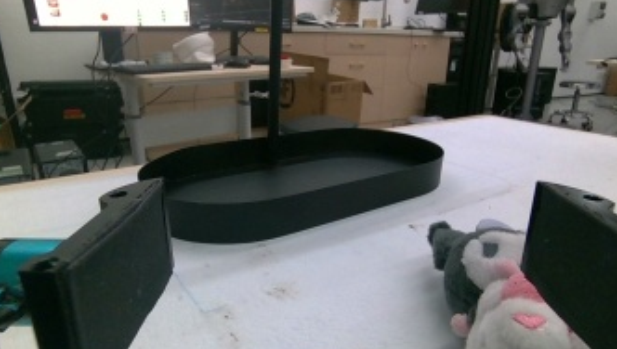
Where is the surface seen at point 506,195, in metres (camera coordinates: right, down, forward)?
(0.181, 0.020, 0.369)

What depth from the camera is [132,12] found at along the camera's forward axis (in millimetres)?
1559

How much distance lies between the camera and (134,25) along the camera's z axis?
1578mm

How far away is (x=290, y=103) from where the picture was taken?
2.57 m

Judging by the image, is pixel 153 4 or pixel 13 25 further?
pixel 13 25

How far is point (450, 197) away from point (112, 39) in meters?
1.65

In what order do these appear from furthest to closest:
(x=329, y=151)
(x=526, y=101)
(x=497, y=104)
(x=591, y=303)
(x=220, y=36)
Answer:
1. (x=497, y=104)
2. (x=526, y=101)
3. (x=220, y=36)
4. (x=329, y=151)
5. (x=591, y=303)

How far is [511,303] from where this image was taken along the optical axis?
13.3 cm

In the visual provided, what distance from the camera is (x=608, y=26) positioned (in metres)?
3.56

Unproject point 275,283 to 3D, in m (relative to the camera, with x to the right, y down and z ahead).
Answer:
(-0.019, 0.062, 0.231)

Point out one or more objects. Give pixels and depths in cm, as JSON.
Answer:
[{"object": "plush", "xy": [508, 325], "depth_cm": 12.6}]

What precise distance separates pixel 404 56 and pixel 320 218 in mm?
3125

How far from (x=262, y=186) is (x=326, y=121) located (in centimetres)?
121.3

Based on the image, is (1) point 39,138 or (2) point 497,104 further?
(2) point 497,104

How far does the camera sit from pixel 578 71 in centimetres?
379.5

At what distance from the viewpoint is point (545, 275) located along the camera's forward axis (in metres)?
0.09

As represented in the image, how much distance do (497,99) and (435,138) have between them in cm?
345.7

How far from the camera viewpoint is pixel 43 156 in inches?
58.76
